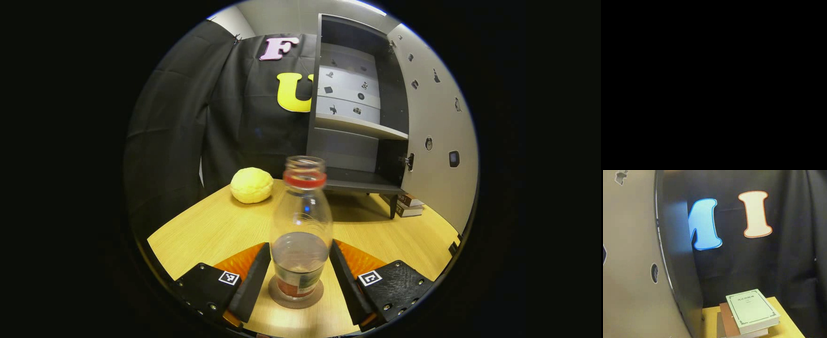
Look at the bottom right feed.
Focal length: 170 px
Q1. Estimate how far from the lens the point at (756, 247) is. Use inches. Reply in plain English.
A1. Along the camera's viewing axis, the point at (756, 247) is 34.5in out.

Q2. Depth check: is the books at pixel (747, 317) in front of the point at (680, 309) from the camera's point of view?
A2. No

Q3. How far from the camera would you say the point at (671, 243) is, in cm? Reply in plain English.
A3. The camera is separated from the point at (671, 243) by 40.1cm.

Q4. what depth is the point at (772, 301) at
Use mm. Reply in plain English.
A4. Measured from the camera, the point at (772, 301) is 814mm away.

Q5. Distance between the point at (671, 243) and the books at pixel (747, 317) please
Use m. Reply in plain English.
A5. The estimated distance from the books at pixel (747, 317) to the point at (671, 243) is 0.401m.

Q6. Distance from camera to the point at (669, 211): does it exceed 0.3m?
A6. Yes

